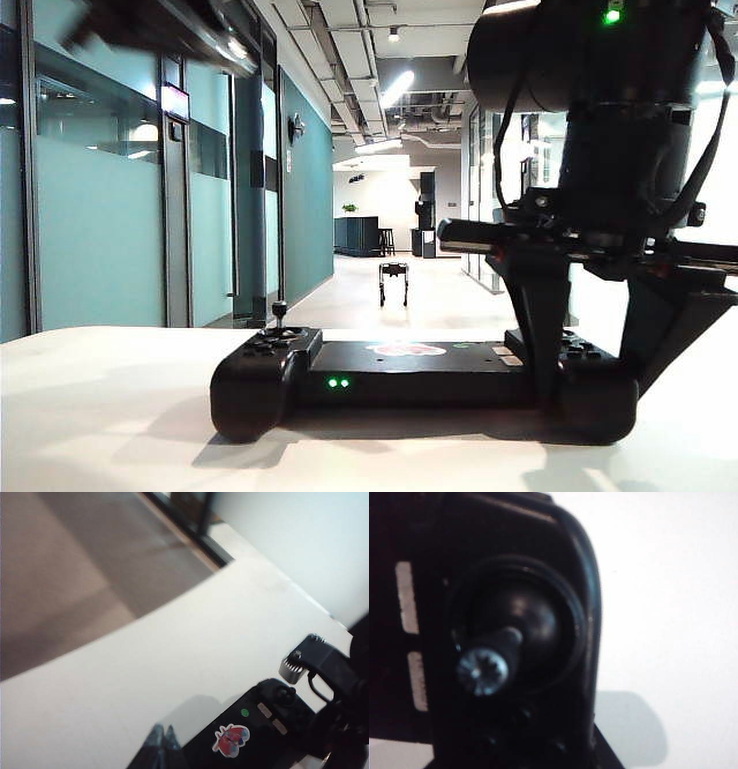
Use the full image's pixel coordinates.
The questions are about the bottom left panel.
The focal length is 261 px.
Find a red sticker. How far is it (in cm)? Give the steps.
Location: (230, 741)
Edges: (228, 757), (233, 724)
Size in pixels = sqrt((233 - 228)^2 + (757 - 724)^2) = 33 px
True size: about 3.7 cm
Distance = focal length * true size / size in pixels = 261 * 3.7 / 33 = 29.3 cm
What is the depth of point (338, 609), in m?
1.104
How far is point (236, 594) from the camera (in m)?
0.493
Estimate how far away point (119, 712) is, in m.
0.314
